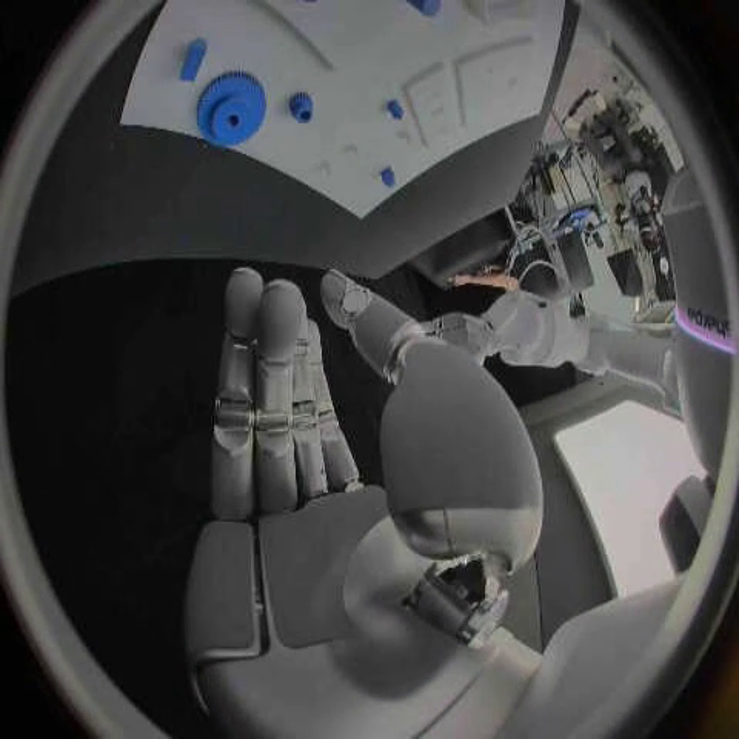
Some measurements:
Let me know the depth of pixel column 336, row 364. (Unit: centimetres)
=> about 97.9 cm
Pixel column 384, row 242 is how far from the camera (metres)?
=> about 0.541 m
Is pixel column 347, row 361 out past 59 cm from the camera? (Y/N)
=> Y
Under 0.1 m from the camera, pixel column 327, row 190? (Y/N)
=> N
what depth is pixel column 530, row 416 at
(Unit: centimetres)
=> about 177.4 cm
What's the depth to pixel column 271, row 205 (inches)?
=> about 9.8 in
